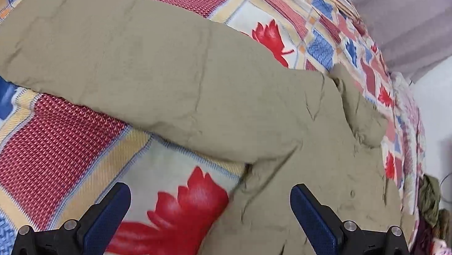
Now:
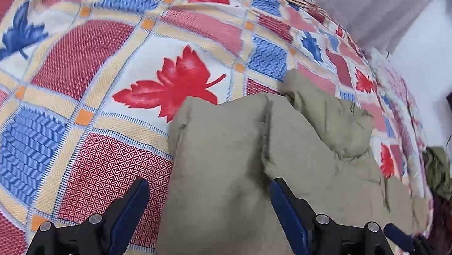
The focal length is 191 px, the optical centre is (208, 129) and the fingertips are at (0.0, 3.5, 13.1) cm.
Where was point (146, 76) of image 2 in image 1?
[244, 30]
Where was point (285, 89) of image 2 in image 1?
[332, 75]
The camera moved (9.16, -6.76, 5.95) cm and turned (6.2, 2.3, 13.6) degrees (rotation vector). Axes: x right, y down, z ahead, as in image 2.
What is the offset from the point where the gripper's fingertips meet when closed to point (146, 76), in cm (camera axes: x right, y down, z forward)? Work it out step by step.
Match in image 1: (244, 30)
Lens distortion: too large to triangulate
Depth by eye ≈ 22.8 cm
Right of the camera ≈ -8.0 cm
Down from the camera ≈ -6.7 cm
Offset = (right, down, depth) - fingertips = (-8.0, -6.7, 22.8) - (0.0, 3.5, 13.1) = (-8.0, -10.2, 9.7) cm
Is that point where the fingertips would close? no
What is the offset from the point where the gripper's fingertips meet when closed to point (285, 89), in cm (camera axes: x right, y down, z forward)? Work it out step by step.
Match in image 1: (332, 75)
Lens distortion: too large to triangulate
Depth by eye ≈ 29.9 cm
Right of the camera ≈ 12.9 cm
Down from the camera ≈ -6.6 cm
Offset = (right, down, depth) - fingertips = (12.9, -6.6, 29.9) - (0.0, 3.5, 13.1) = (12.9, -10.1, 16.8) cm
Is that point where the fingertips would close? no
